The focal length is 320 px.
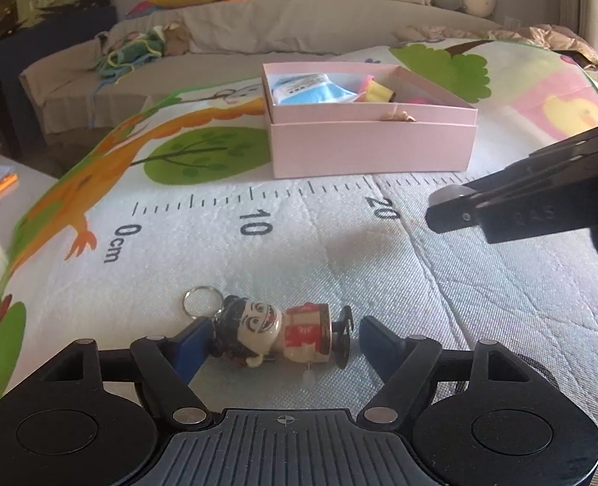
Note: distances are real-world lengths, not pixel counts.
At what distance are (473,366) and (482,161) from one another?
32.9 centimetres

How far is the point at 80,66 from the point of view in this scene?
1.459 metres

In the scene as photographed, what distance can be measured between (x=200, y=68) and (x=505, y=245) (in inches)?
48.71

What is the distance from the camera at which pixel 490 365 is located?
3.27 inches

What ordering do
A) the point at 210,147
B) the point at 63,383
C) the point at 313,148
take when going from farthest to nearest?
the point at 210,147, the point at 313,148, the point at 63,383

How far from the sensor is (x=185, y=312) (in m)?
0.176

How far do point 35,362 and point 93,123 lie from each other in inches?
55.86

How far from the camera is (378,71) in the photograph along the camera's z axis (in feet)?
1.313

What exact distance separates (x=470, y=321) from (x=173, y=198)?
9.73 inches

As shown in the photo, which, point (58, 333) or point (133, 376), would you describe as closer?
point (133, 376)

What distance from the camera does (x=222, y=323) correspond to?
0.439 feet

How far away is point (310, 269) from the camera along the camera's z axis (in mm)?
204

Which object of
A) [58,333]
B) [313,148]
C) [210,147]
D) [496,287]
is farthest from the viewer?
[210,147]

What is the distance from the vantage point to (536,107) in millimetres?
424

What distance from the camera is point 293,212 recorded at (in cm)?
24.9

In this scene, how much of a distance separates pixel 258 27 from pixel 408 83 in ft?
4.004

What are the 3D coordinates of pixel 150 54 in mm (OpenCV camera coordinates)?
(-701, -906, 1248)

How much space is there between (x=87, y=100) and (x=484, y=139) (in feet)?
4.873

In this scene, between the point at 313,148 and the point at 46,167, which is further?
the point at 46,167

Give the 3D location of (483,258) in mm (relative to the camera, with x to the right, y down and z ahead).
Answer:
(135, 11, 210)

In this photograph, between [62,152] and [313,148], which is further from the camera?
[62,152]

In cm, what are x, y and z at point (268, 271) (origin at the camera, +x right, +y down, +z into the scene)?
(-1.9, 1.8, 20.2)

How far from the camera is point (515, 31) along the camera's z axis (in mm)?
587
